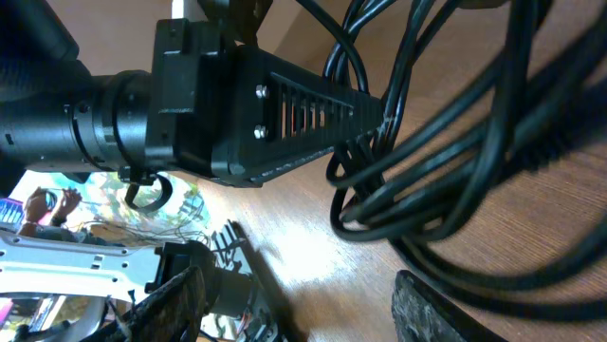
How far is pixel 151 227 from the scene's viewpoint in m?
2.58

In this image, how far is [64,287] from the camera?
0.34m

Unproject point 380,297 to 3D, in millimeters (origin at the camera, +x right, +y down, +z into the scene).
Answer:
(88, 140, 337)

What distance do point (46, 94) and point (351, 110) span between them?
0.504ft

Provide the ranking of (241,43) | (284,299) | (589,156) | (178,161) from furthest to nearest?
(284,299), (589,156), (241,43), (178,161)

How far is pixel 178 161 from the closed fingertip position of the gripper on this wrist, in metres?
0.07

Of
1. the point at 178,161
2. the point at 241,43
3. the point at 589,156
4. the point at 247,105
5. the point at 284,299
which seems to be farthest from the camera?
the point at 284,299

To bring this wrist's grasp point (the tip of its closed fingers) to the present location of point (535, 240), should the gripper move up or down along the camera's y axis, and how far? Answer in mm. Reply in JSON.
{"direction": "down", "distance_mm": 24}

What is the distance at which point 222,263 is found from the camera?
0.56 meters

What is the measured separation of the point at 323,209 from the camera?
46.4 cm

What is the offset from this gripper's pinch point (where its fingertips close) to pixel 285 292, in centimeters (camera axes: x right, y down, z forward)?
(-2.2, 14.3, 35.5)

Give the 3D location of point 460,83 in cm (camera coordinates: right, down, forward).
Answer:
(19.7, -10.8, 37.8)

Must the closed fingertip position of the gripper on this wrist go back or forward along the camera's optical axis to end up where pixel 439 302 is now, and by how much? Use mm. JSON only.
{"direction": "back", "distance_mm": 24}

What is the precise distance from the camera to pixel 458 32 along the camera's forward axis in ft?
1.36

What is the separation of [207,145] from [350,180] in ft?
0.24

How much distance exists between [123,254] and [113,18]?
61.8 cm

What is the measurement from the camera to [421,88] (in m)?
0.42

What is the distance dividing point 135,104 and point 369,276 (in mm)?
305

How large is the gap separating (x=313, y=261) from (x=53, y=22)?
37.7 cm

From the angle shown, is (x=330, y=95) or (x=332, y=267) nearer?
(x=330, y=95)

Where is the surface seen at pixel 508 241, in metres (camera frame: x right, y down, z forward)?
(0.183, 0.063, 0.269)

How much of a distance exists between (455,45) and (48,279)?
1.863 feet

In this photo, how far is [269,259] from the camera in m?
0.51

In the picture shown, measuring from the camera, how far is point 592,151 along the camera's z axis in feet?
0.83

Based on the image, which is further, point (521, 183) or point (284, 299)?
point (284, 299)

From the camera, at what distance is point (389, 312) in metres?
0.32

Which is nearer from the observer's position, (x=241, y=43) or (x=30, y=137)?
(x=30, y=137)
